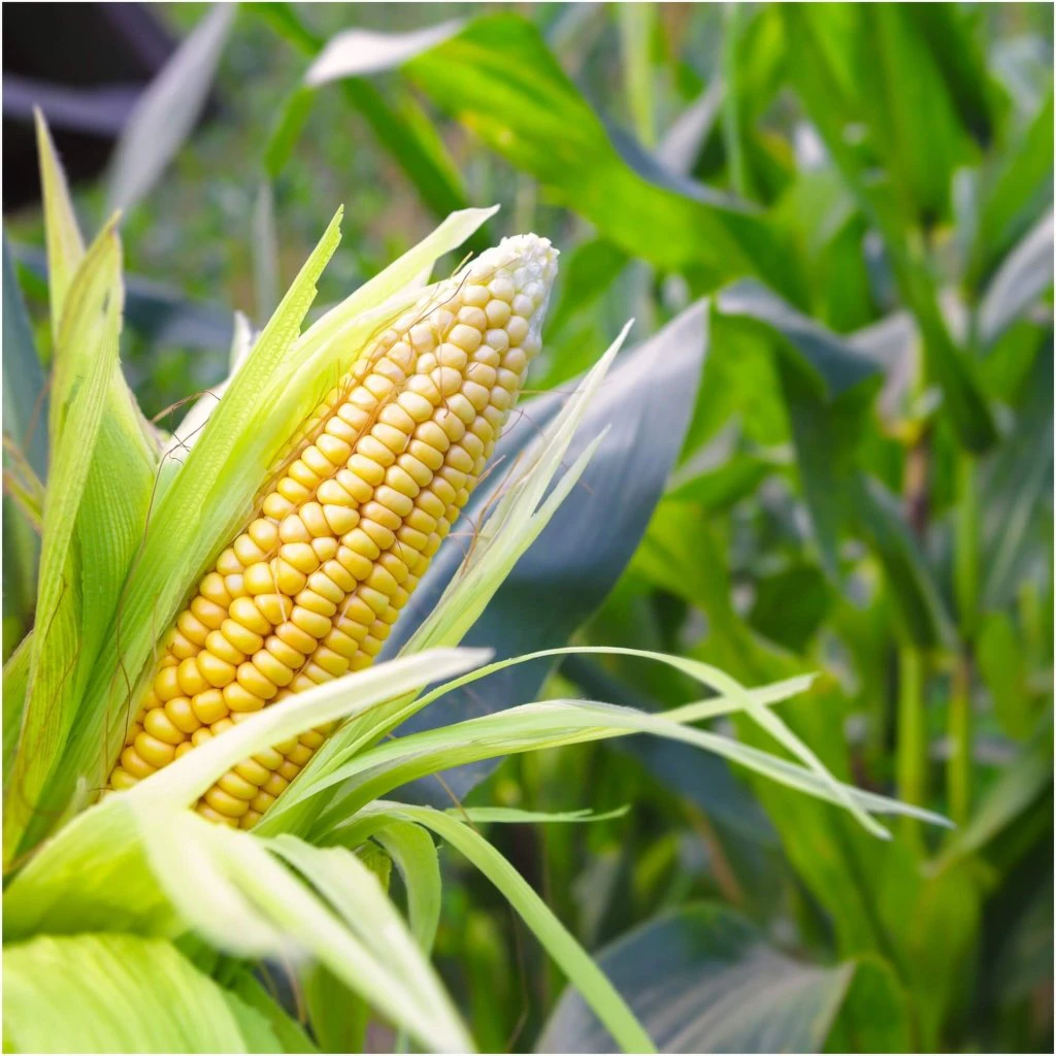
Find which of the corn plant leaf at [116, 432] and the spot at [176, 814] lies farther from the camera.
The more distant is the corn plant leaf at [116, 432].
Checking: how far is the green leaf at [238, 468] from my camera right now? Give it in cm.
Close to 37.8 cm.
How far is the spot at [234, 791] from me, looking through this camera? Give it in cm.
36.1 cm from the camera.
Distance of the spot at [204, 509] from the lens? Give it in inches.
About 14.8 in.
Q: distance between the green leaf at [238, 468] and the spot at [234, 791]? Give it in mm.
I get 77 mm.
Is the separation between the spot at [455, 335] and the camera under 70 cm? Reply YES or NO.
YES.
